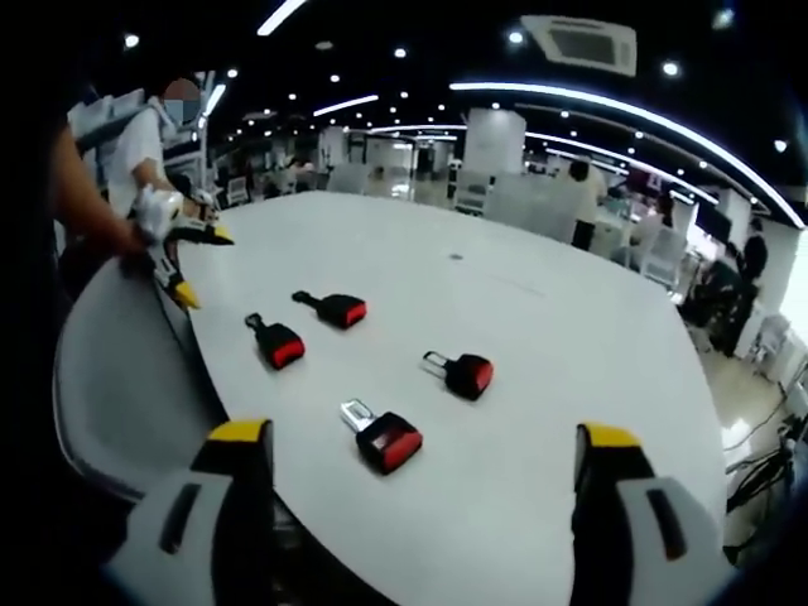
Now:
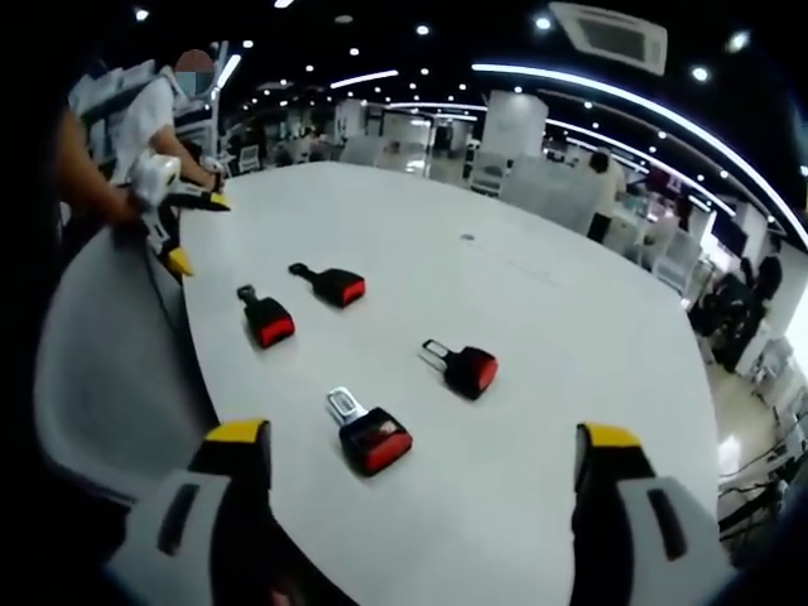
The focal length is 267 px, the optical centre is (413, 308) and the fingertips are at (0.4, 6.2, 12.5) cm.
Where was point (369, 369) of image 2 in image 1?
[376, 381]
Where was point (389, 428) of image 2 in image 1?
[401, 429]
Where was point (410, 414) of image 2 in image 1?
[418, 417]
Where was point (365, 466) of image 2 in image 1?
[382, 465]
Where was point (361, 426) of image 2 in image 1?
[375, 429]
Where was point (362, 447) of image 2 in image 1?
[377, 448]
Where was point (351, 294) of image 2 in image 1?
[353, 317]
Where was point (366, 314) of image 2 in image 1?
[369, 334]
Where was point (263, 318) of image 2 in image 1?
[274, 342]
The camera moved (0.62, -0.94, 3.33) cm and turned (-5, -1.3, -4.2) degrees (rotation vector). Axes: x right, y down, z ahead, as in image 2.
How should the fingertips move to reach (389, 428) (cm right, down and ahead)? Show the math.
Match in image 1: (401, 429)
Lens distortion: small
Corrected for the turn = (401, 429) rotated by (5, 1.3, 4.2) degrees = (400, 401)
Shift in y = 401 - 428 = -27 px
Pixels from centre = 401 - 308 = 93 px
Depth = (focal length * move down - pixels from centre * move ahead) / shift = (267 * (-0.94) - 93 * 3.33) / (-27) = (-250.98 - 309.69) / (-27) = -560.67 / (-27) = 20.8 cm
Right of the camera ~ -2.0 cm
Down from the camera ~ 10.1 cm
Offset = (right, down, depth) - fingertips = (-2.0, 10.1, 20.8) - (0.4, 6.2, 12.5) = (-2.4, 3.9, 8.3) cm
If I closed now, would that point be between the fingertips? no
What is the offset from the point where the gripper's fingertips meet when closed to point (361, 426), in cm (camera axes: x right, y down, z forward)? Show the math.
Match in image 1: (375, 429)
Lens distortion: small
Corrected for the turn = (375, 429) rotated by (5, 1.3, 4.2) degrees = (375, 399)
Shift in y = 399 - 426 = -27 px
Pixels from centre = 399 - 308 = 91 px
Depth = (focal length * move down - pixels from centre * move ahead) / shift = (267 * (-0.94) - 91 * 3.33) / (-27) = (-250.98 - 303.03) / (-27) = -554.01 / (-27) = 20.5 cm
Right of the camera ~ -4.3 cm
Down from the camera ~ 9.8 cm
Offset = (right, down, depth) - fingertips = (-4.3, 9.8, 20.5) - (0.4, 6.2, 12.5) = (-4.7, 3.6, 8.0) cm
If I closed now, would that point be between the fingertips? no
